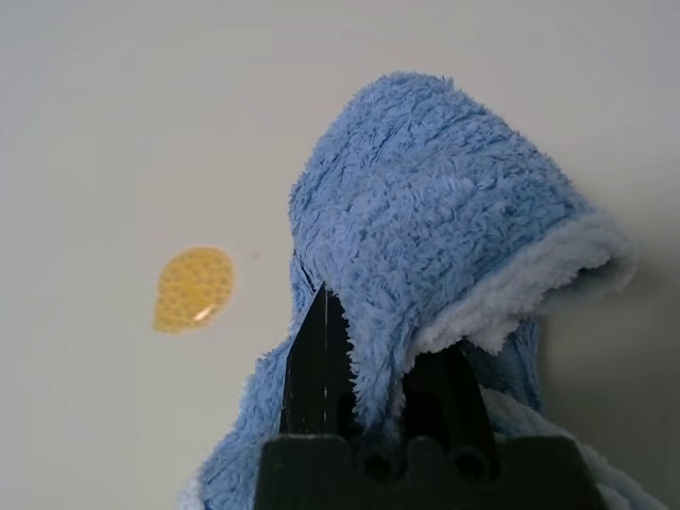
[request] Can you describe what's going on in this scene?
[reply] A black gripper reaches in from the bottom of the view, with a fluffy blue cloth with a pale edge bunched up around its fingers. The cloth is over a plain, pale surface. To the left is a small yellow, teardrop-shaped item with a spotted pattern.
[request] The surface at (x=68, y=201) is how far from the camera (mm)?
[reply] 225 millimeters
[request] What's the depth to the cloth at (x=446, y=235) (mm)?
[reply] 80 millimeters
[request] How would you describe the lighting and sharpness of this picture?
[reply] Dim and slightly soft
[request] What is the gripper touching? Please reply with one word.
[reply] Cloth
